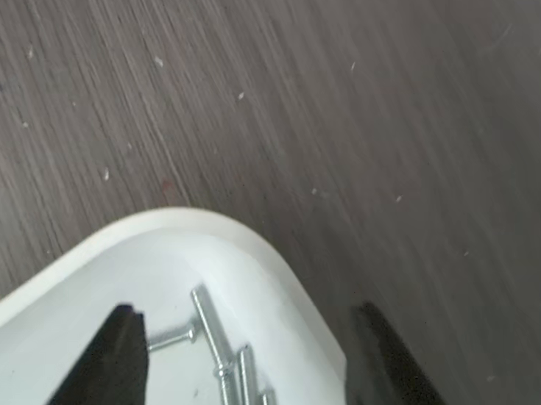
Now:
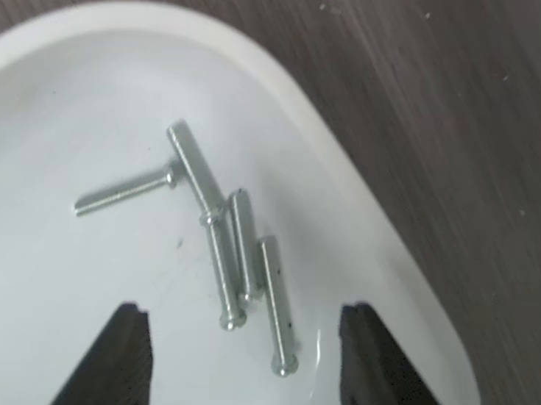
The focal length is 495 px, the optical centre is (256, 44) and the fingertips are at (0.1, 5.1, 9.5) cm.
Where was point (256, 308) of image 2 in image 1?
out of view
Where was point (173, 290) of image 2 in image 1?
out of view
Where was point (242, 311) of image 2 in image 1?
out of view
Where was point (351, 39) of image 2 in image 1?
[337, 218]
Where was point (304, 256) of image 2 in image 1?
out of view
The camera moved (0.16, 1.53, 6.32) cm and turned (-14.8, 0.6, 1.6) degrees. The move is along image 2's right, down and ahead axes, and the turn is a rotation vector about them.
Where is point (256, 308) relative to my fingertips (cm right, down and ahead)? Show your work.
Match in image 1: out of view, so can't triangulate
Estimated depth ≈ 17.4 cm
Right of the camera ≈ 0.0 cm
Down from the camera ≈ 8.7 cm
From the fingertips = (right, down, depth) − fingertips = (0.0, 8.7, 17.4) − (0.1, 5.1, 9.5) = (-0.1, 3.6, 7.9) cm
Between the fingers? no
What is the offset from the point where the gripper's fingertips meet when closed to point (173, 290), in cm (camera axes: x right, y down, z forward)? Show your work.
Match in image 1: out of view, so can't triangulate
Estimated depth ≈ 16.6 cm
Right of the camera ≈ -2.8 cm
Down from the camera ≈ 7.7 cm
From the fingertips = (right, down, depth) − fingertips = (-2.8, 7.7, 16.6) − (0.1, 5.1, 9.5) = (-2.9, 2.6, 7.1) cm
Between the fingers? no
